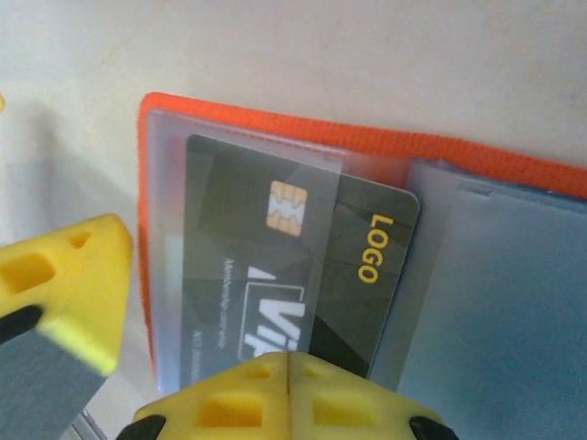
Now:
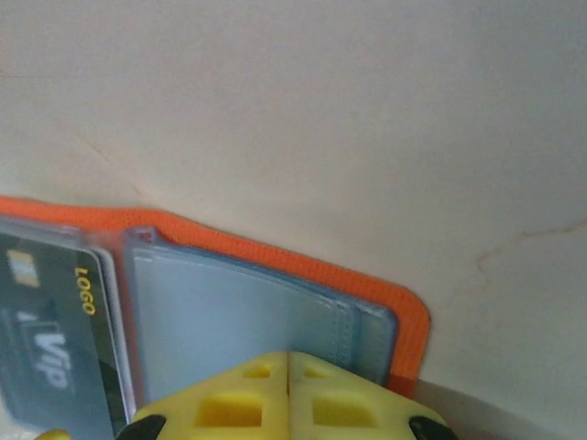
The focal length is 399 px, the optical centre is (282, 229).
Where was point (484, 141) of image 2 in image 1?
out of view
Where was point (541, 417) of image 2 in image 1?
out of view
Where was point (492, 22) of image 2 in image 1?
out of view
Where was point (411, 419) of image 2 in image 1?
on the gripper
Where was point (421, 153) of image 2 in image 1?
out of view
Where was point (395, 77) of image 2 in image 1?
out of view
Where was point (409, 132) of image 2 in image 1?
out of view
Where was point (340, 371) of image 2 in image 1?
on the gripper
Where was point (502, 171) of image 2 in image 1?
out of view
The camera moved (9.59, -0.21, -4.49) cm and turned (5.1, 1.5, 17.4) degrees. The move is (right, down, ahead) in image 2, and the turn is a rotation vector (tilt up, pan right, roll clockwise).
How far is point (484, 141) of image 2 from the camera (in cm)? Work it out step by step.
Same point in image 1: out of view, so can't triangulate
Estimated depth ≈ 6.1 cm
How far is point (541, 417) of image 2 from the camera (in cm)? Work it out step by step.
Same point in image 1: out of view, so can't triangulate
Estimated depth ≈ 7.3 cm
